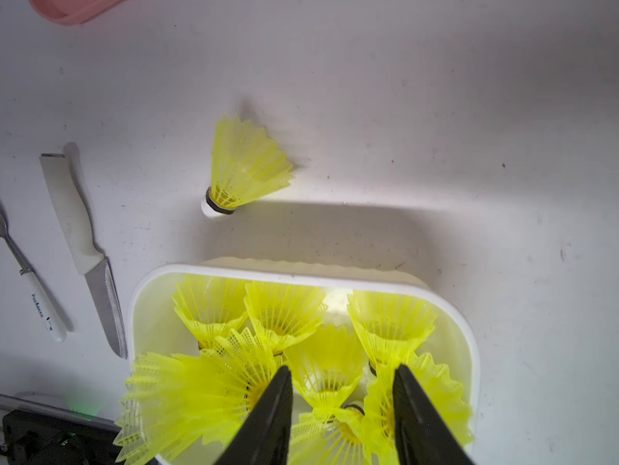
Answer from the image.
<question>the depth at the white spoon handle at (43, 308)?</question>
<answer>I'd estimate 0.272 m.</answer>
<question>left or right of the gripper, the white spoon handle at (43, 308)?</question>
<answer>Looks like left.</answer>
